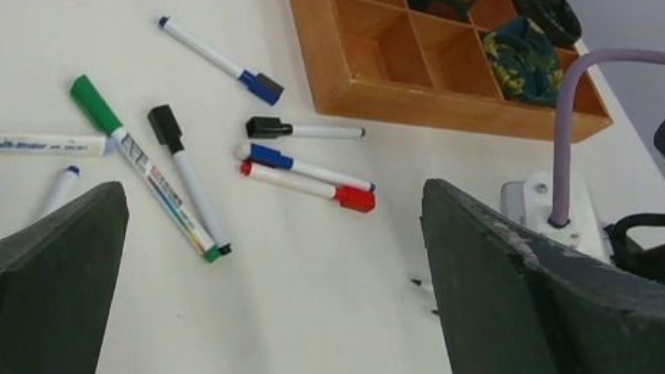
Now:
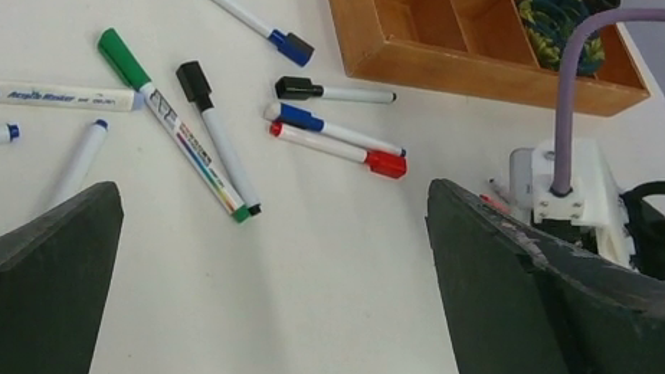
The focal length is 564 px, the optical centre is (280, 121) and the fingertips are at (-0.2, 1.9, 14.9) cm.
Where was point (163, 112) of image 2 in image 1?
[134, 156]
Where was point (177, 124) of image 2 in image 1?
[148, 167]
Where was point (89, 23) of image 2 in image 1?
[62, 71]
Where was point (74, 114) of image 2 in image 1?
[46, 161]
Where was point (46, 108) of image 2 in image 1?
[18, 156]
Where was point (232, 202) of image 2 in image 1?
[202, 242]
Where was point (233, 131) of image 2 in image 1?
[204, 172]
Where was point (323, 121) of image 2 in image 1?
[292, 159]
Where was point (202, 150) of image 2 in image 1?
[173, 192]
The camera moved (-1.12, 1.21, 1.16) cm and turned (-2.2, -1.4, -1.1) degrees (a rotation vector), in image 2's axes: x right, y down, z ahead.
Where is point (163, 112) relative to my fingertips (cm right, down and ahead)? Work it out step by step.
In image 1: (134, 156)
Lens distortion: small
Without the rotation = (134, 156) rotated by (2.2, 1.4, 1.1) degrees = (148, 132)
Shift in y = 132 − 112 = 20 px
Pixels from centre = 132 − 121 = 11 px
Depth = (focal length × move down − pixels from centre × move ahead) ÷ shift = (564 × 1.21 − 11 × 1.16) ÷ 20 = (682.44 − 12.76) ÷ 20 = 669.68 ÷ 20 = 33.5 cm
Right of the camera = (x − centre x) × depth ÷ focal length = (163 − 280) × 33.5 ÷ 564 = -6.9 cm
Down from the camera = (y − centre y) × depth ÷ focal length = (112 − 121) × 33.5 ÷ 564 = -0.5 cm
From the fingertips = (right, down, depth) − fingertips = (-6.9, -0.5, 33.5) − (-0.2, 1.9, 14.9) = (-6.7, -2.4, 18.6) cm
Between the fingers? no
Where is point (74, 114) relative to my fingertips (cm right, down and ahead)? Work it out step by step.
In image 1: (46, 161)
Lens distortion: small
Without the rotation = (46, 161) rotated by (2.2, 1.4, 1.1) degrees = (62, 135)
Shift in y = 135 − 114 = 21 px
Pixels from centre = 135 − 121 = 14 px
Depth = (focal length × move down − pixels from centre × move ahead) ÷ shift = (564 × 1.21 − 14 × 1.16) ÷ 21 = (682.44 − 16.24) ÷ 21 = 666.2 ÷ 21 = 31.7 cm
Right of the camera = (x − centre x) × depth ÷ focal length = (74 − 280) × 31.7 ÷ 564 = -11.6 cm
Down from the camera = (y − centre y) × depth ÷ focal length = (114 − 121) × 31.7 ÷ 564 = -0.4 cm
From the fingertips = (right, down, depth) − fingertips = (-11.6, -0.4, 31.7) − (-0.2, 1.9, 14.9) = (-11.4, -2.3, 16.8) cm
Between the fingers? no
